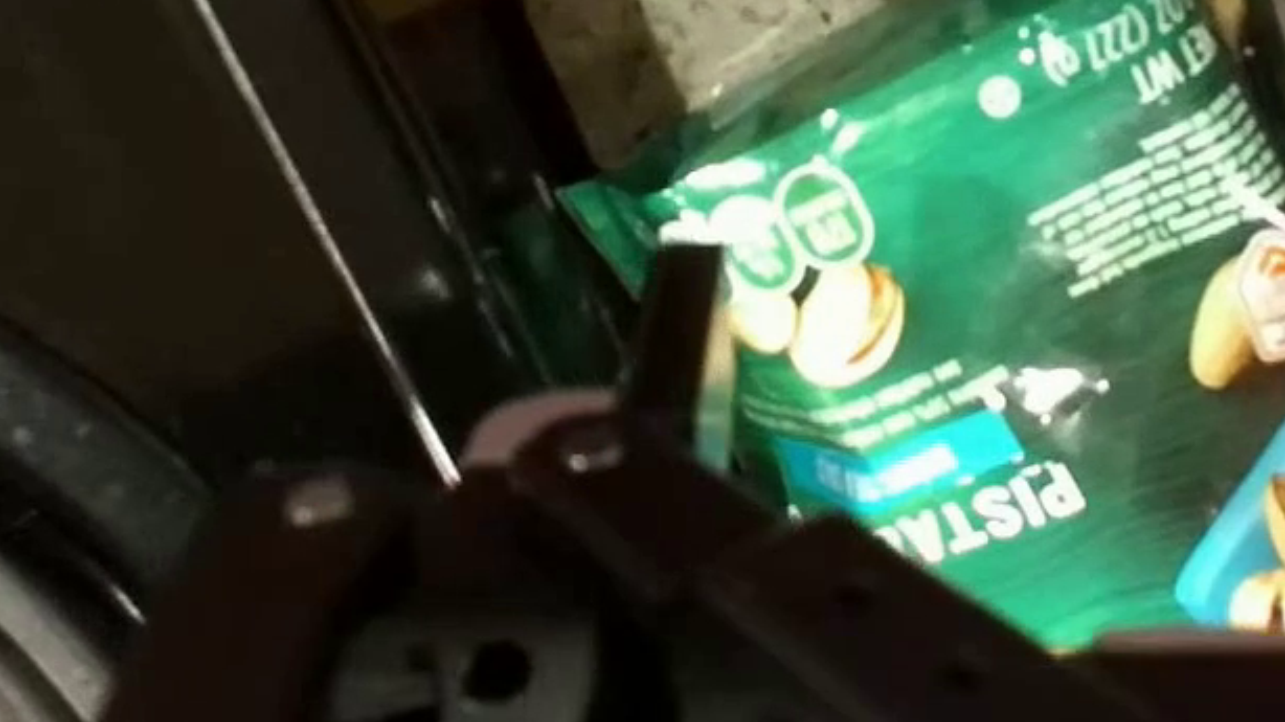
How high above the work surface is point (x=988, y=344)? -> 5.3 cm.
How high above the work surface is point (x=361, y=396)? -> 5.4 cm.
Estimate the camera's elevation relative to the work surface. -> 25.8 cm.
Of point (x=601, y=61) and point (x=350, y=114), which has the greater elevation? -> Point (x=350, y=114).
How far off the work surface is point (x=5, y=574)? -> 5.9 cm.
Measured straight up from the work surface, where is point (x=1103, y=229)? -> 5.4 cm.
